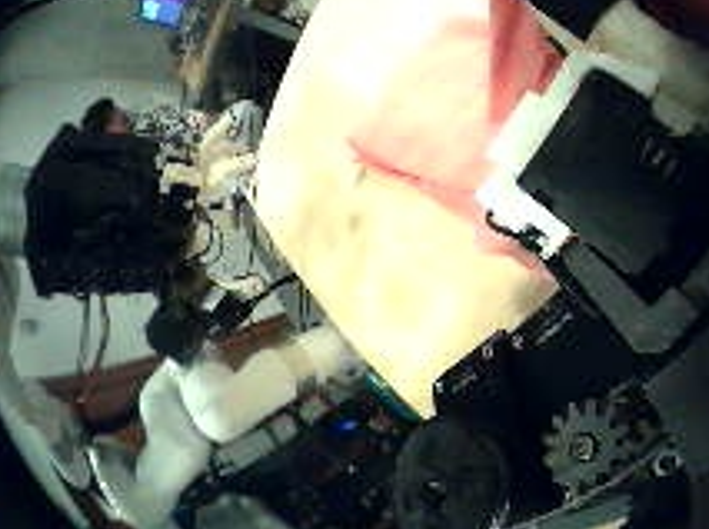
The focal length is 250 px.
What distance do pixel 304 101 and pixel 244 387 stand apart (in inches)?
18.97

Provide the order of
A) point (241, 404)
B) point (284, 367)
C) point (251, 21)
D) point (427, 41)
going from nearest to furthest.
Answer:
point (427, 41) → point (241, 404) → point (284, 367) → point (251, 21)

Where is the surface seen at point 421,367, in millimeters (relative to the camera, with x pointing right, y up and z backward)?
(90, -154, -354)

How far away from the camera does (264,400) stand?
0.356 m

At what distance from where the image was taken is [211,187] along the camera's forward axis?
201 millimetres

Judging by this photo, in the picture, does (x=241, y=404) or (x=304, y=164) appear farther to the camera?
(x=304, y=164)

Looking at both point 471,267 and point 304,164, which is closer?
point 471,267

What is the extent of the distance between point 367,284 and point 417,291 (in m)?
0.087

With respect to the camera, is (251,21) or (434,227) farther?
(251,21)

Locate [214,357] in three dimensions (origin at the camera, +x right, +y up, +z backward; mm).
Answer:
(-216, -147, -367)

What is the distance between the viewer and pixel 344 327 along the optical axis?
454 mm

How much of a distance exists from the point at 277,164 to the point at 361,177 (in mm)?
249

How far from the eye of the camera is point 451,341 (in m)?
0.307

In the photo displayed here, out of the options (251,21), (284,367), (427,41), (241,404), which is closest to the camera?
(427,41)

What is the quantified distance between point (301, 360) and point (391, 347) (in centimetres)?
14.6

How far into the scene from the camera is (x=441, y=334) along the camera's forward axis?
1.033ft

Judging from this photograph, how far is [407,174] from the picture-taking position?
27.9cm

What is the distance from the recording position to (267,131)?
20.41 inches

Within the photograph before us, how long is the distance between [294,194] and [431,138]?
30.5 centimetres

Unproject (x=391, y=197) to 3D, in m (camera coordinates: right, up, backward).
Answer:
(0.047, 0.087, -0.319)

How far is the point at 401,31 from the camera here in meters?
0.242

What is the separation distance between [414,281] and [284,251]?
0.319m

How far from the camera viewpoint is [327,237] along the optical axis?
42.9 cm
